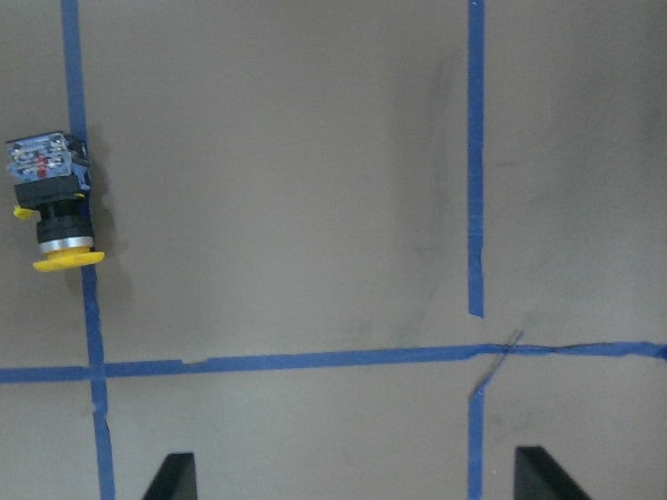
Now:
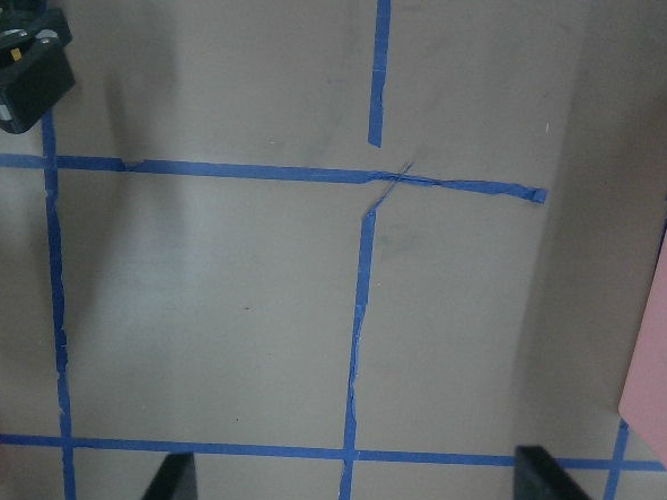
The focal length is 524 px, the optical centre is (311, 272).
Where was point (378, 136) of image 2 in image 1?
[480, 305]
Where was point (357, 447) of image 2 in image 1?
out of view
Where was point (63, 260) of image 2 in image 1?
[117, 482]
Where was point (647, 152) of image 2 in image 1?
out of view
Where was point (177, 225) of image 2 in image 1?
[251, 428]
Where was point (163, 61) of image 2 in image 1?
[225, 247]
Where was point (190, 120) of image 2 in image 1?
[260, 309]
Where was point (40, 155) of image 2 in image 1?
[85, 365]
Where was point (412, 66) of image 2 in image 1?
[513, 224]
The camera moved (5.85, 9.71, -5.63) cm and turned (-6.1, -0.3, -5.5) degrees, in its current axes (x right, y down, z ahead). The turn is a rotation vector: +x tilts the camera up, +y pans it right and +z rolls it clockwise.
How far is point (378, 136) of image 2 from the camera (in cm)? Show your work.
Same point in image 1: (480, 305)
Lens distortion: small
Corrected for the turn = (480, 305) rotated by (6.1, 0.3, 5.5) degrees = (481, 265)
Parallax in y = 265 - 136 = 129 px
Pixels from centre = 265 - 272 = -7 px
Depth = (focal length * move down - pixels from centre * move ahead) / parallax = (524 * 9.71 - (-7) * (-5.63)) / 129 = (5088.04 - 39.41) / 129 = 5048.63 / 129 = 39.1 cm
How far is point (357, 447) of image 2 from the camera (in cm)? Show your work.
Same point in image 1: out of view, so can't triangulate
Depth by eye ~ 45.1 cm
